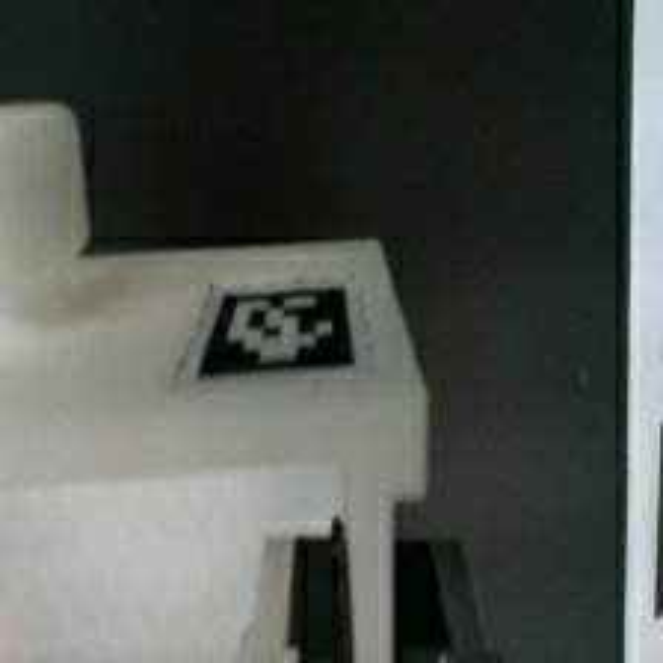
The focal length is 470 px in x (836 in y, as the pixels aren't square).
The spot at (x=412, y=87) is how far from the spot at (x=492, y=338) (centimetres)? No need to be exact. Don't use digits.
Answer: five centimetres
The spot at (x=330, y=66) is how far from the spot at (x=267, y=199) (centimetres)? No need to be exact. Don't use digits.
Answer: three centimetres
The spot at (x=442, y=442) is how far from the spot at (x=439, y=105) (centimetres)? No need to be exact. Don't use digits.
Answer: seven centimetres
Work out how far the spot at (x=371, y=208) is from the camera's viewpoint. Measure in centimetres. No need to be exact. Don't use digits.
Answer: fifteen centimetres
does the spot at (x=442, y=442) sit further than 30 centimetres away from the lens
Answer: no
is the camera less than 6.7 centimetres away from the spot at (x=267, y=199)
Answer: no
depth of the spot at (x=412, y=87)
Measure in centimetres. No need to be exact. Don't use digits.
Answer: fourteen centimetres
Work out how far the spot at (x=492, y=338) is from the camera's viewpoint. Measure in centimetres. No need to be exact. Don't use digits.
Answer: sixteen centimetres
